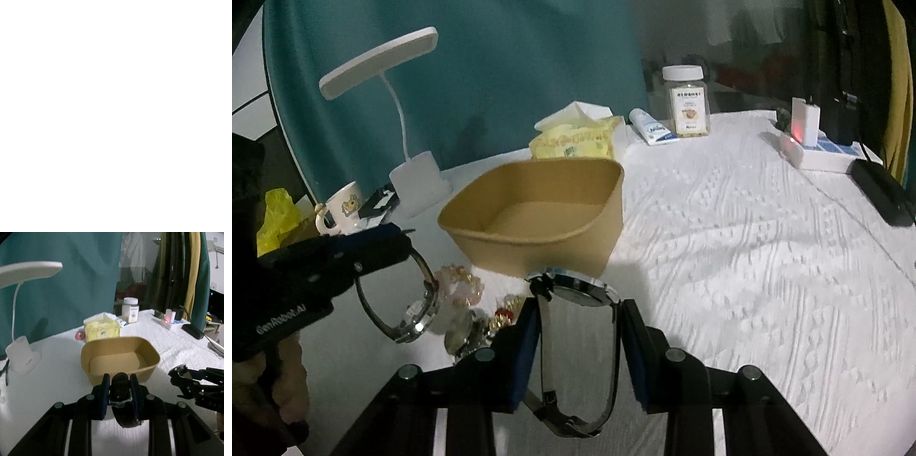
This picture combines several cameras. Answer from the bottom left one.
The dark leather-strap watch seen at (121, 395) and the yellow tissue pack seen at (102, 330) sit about 27 cm from each other.
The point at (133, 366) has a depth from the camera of 26 cm.
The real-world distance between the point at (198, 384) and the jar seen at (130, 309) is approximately 40 cm.
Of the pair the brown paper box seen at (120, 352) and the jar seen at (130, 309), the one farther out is the jar.
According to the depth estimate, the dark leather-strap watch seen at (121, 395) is 9 cm from the camera.
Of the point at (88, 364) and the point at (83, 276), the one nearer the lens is the point at (88, 364).
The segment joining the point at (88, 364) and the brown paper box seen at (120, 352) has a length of 9 cm.
